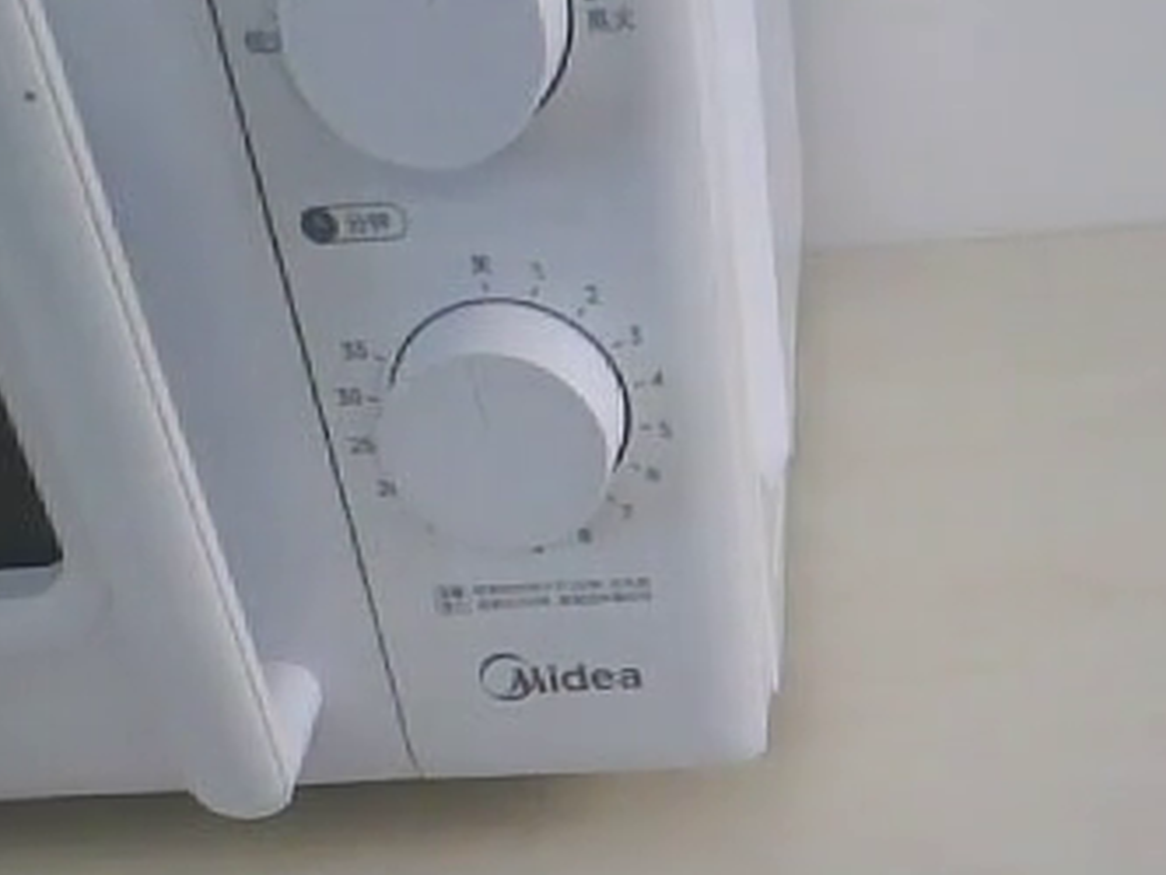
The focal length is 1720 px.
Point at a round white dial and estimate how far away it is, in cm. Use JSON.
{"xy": [421, 19], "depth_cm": 27.9}
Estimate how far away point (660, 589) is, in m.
0.364
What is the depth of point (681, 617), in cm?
36.8
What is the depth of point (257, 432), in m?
0.344
